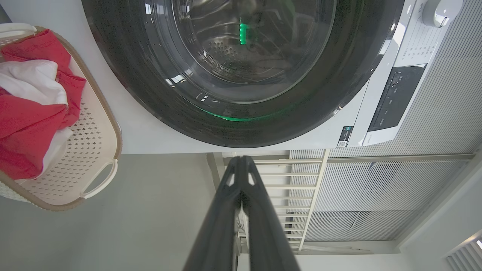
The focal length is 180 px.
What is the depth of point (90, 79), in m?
0.388
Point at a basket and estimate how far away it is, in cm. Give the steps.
Location: (55, 192)
Opposite edges: (43, 208), (94, 81)
Span in the image = √((94 - 43)² + (208 - 81)²) = 137 px
Actual span ≈ 27.8 cm
Depth = focal length · actual span / span in the image = 180 · 27.8 / 137 = 36.5 cm
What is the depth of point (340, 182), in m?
1.765
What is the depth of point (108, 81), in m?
0.410
